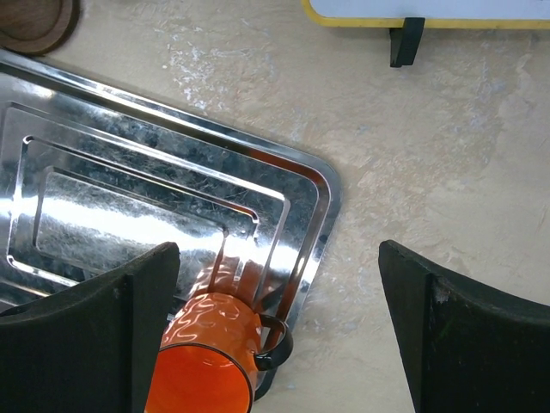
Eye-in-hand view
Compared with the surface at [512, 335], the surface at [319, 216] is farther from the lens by 23.1 cm.
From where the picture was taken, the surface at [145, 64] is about 27.9 cm away.
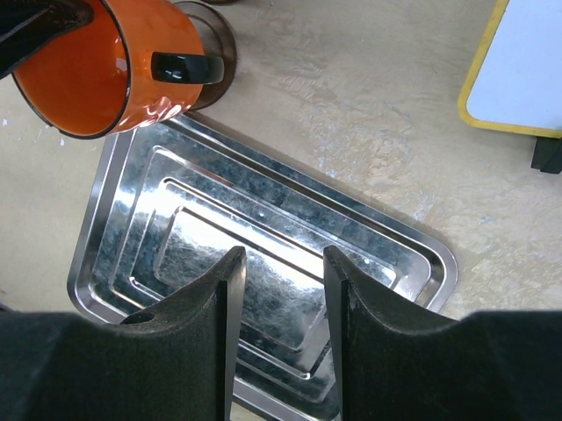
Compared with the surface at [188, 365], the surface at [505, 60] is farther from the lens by 15.3 cm.
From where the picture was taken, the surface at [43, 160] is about 36.5 cm away.
